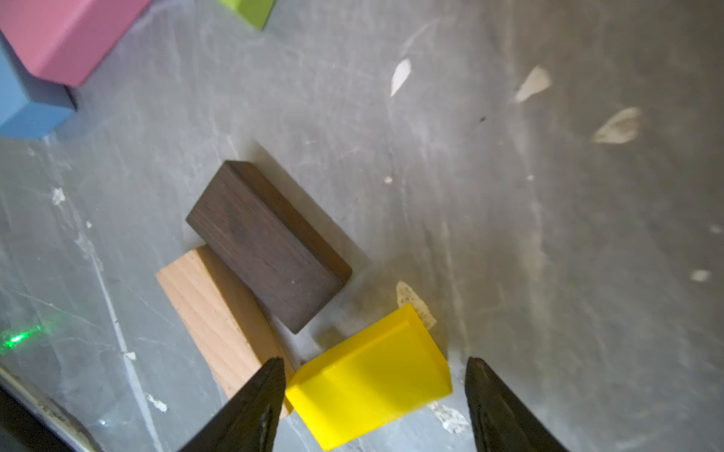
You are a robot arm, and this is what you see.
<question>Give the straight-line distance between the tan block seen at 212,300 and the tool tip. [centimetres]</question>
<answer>The gap is 6.7 centimetres.</answer>
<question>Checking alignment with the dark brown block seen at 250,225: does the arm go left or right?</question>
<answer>My answer: left.</answer>
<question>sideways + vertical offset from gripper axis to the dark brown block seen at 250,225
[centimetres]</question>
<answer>Move the gripper 4.3 centimetres to the left and 4.8 centimetres up.</answer>
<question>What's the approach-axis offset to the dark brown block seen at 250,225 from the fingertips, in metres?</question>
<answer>Roughly 0.018 metres ahead of the tips.</answer>
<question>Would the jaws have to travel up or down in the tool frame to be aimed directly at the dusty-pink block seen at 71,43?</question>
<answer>In the gripper's frame, the vertical direction toward the dusty-pink block seen at 71,43 is up.</answer>
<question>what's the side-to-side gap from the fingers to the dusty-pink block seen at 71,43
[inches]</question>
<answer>Close to 4.4 inches to the left.</answer>
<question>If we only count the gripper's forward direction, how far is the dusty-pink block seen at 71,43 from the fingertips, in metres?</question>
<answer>0.049 metres from the fingertips.</answer>
